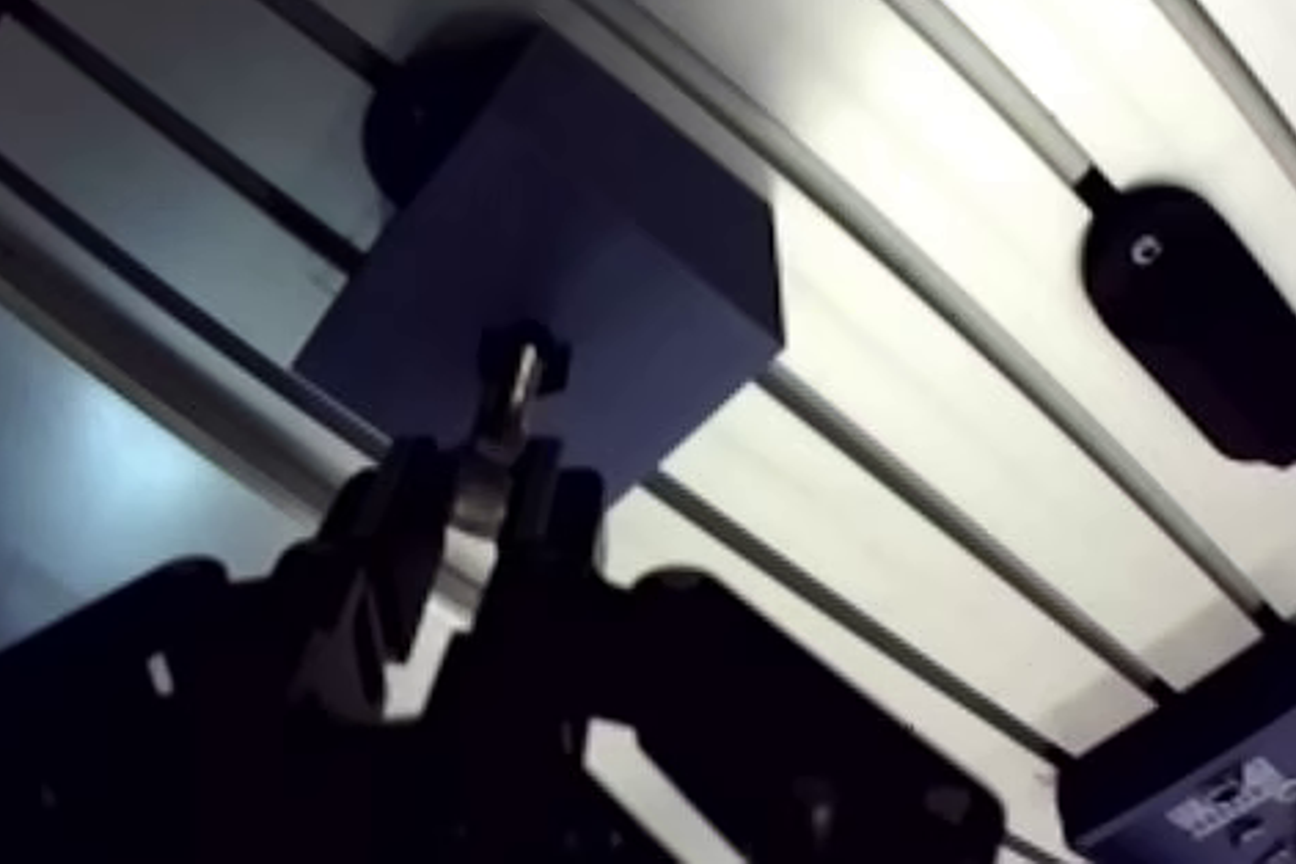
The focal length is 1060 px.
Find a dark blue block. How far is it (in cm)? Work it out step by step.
Position in the image: (579, 229)
Edges: (402, 212), (781, 327)
Span in pixels = √((781 − 402)² + (327 − 212)²) = 396 px
True span ≈ 7.8 cm
Distance from the camera = focal length × true span / span in pixels = 1060 × 7.8 / 396 = 20.9 cm
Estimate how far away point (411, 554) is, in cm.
15.1
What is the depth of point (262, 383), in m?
0.31
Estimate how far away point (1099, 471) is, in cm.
30.5
